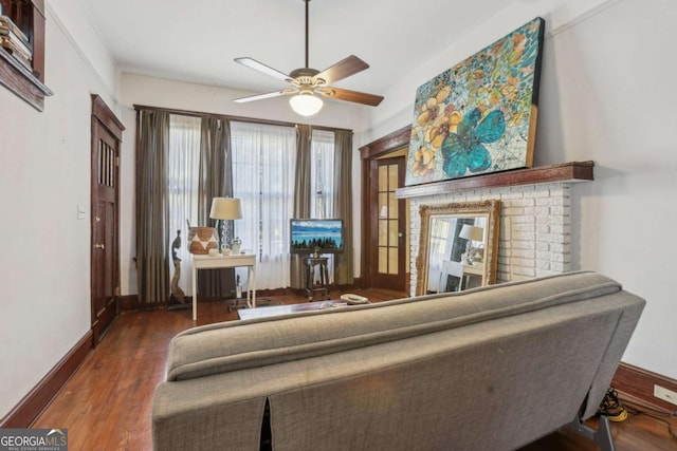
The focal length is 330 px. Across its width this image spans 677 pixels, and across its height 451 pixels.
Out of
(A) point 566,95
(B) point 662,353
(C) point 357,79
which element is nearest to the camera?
(B) point 662,353

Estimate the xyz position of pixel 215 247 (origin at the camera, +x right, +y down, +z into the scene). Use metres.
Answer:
(-1.54, 0.28, 4.09)

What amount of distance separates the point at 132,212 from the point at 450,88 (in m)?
4.13

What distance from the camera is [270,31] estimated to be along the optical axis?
128 inches

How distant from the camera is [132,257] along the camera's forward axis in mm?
4238

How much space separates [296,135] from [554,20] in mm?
3421

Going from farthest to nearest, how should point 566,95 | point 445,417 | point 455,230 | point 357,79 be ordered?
point 357,79
point 455,230
point 566,95
point 445,417

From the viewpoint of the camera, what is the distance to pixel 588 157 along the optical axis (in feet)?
7.72

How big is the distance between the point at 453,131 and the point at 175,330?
3.58m

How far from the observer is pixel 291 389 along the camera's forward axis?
2.33 ft

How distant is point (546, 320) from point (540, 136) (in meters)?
2.14

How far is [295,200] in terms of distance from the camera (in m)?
4.99

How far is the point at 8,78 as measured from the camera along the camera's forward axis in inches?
64.9

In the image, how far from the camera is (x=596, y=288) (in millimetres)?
1288

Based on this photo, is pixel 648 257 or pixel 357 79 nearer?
pixel 648 257

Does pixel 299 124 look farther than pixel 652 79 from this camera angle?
Yes

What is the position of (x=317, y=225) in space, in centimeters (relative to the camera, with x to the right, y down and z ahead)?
(-30, 0, 480)

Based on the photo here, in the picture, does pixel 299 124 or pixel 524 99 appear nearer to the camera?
pixel 524 99

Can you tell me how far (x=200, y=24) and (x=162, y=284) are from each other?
308cm

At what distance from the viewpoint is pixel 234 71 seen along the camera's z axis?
4.11m

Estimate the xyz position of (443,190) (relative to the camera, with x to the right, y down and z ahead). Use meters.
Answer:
(1.10, -0.36, 3.41)

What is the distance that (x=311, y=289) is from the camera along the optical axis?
4.79 meters

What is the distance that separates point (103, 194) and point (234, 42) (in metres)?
2.10
